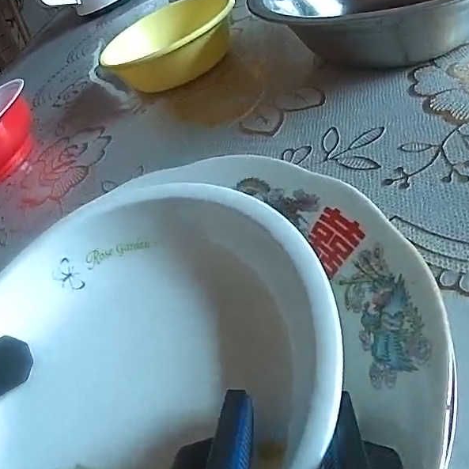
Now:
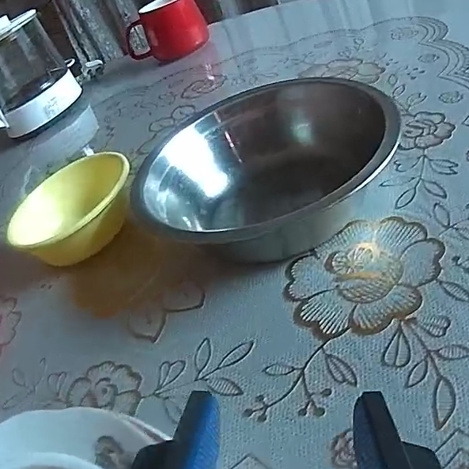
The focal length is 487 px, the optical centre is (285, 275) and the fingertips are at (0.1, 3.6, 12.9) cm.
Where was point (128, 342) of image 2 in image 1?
[241, 139]
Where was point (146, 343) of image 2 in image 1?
[263, 138]
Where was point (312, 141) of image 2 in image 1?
out of view
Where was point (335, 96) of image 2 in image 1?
out of view
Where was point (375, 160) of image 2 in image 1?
out of view
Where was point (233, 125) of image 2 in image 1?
out of view
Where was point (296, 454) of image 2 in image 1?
[445, 214]
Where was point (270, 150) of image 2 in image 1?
out of view
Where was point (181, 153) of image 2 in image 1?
out of view
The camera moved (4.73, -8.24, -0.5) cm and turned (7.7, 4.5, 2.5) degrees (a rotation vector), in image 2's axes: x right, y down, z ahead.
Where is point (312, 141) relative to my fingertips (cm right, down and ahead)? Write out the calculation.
Same point in image 1: out of view, so can't triangulate
Depth ≈ 33.3 cm
Right of the camera ≈ 1.9 cm
Down from the camera ≈ -9.4 cm
Offset = (right, down, depth) - fingertips = (1.9, -9.4, 33.3) - (0.1, 3.6, 12.9) = (1.8, -13.0, 20.4) cm
Would the fingertips close on that exact spot? no
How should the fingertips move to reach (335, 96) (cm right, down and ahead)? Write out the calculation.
Same point in image 1: out of view, so can't triangulate
Depth ≈ 32.2 cm
Right of the camera ≈ 3.5 cm
Down from the camera ≈ -12.5 cm
Offset = (right, down, depth) - fingertips = (3.5, -12.5, 32.2) - (0.1, 3.6, 12.9) = (3.4, -16.1, 19.3) cm
Would the fingertips close on that exact spot? no
